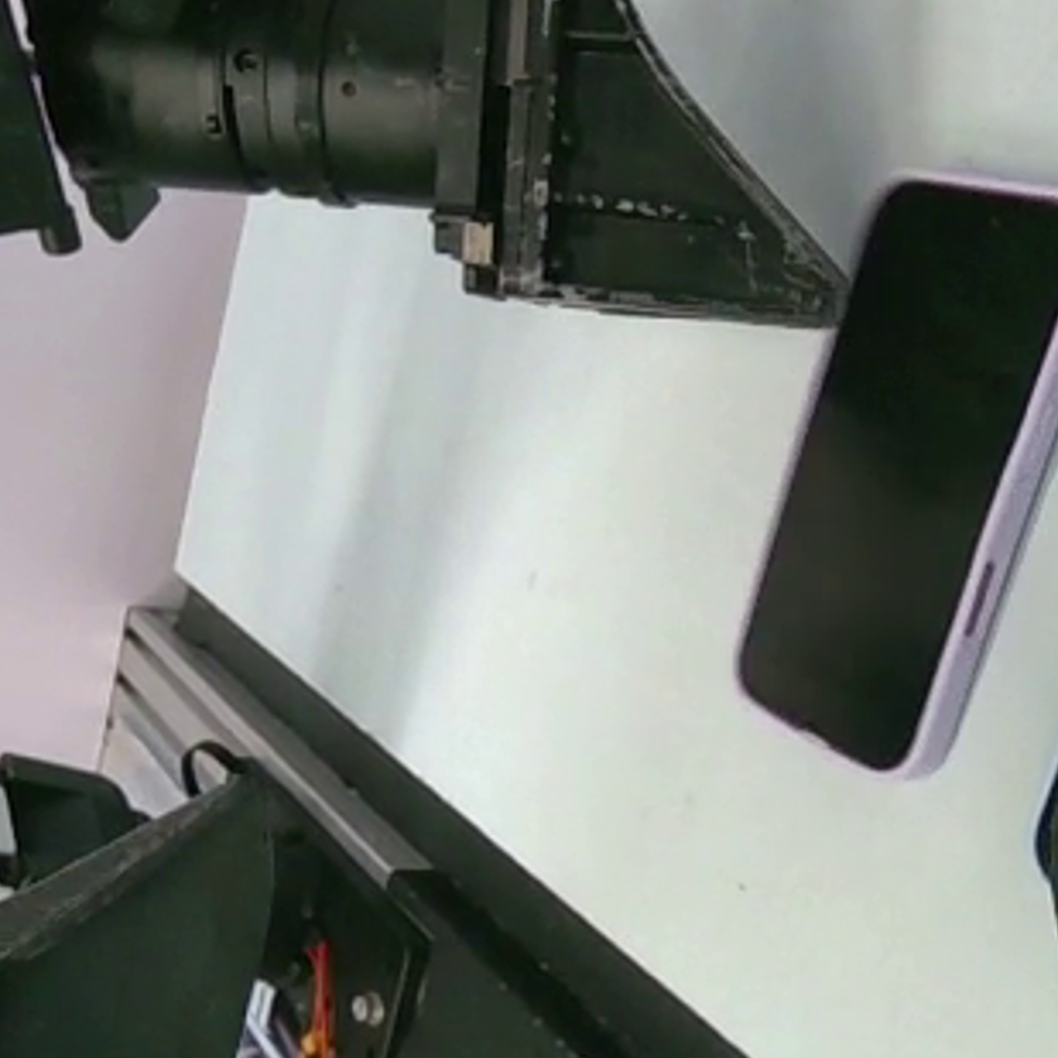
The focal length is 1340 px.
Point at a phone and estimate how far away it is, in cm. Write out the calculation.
Location: (967, 330)
Endpoints: (825, 746), (1011, 187)
Apparent size = √((1011 − 825)² + (746 − 187)²) = 589 px
Actual size ≈ 14.9 cm
Distance from the camera = focal length × actual size ÷ apparent size = 1340 × 14.9 ÷ 589 = 33.9 cm
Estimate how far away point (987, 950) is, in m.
0.324
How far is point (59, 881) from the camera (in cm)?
11.3
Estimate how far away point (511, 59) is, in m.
0.309
